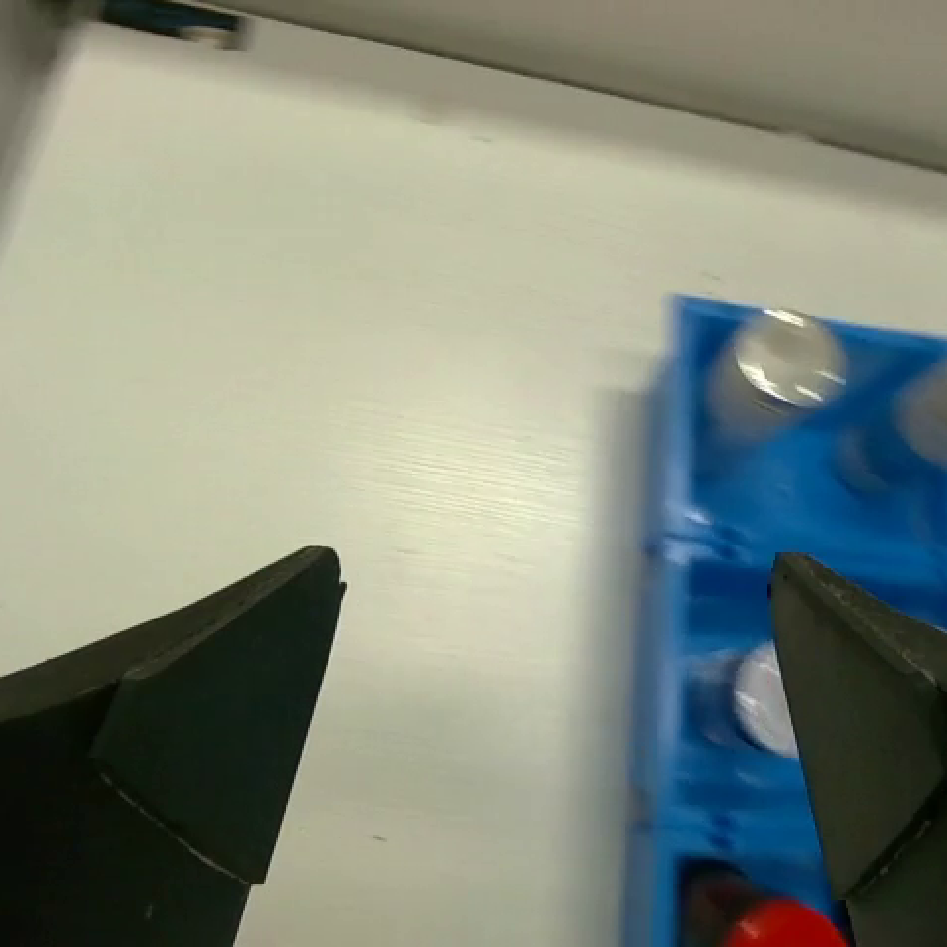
**quick check: the red-capped bottle left or right of the tool tip
Reply in plain English.**
Confirmed: right.

**Camera-to-red-capped bottle range? Reply in plain English.**
Around 0.376 metres.

